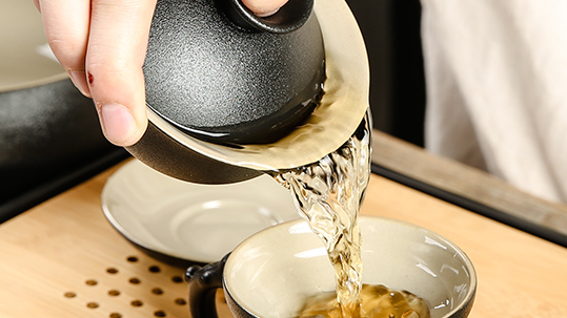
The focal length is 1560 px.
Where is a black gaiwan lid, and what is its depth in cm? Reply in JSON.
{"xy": [228, 46], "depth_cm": 51.7}
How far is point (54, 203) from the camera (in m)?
0.71
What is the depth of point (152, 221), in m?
0.69
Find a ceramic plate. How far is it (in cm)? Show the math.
Location: (190, 212)
Opposite edges: (102, 208), (296, 216)
Span in pixels = sqrt((296 - 102)^2 + (216 - 208)^2) = 194 px
True span: about 8.8 cm
Distance from the camera = focal length * true span / span in pixels = 1560 * 8.8 / 194 = 70.8 cm
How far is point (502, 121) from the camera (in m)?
0.87
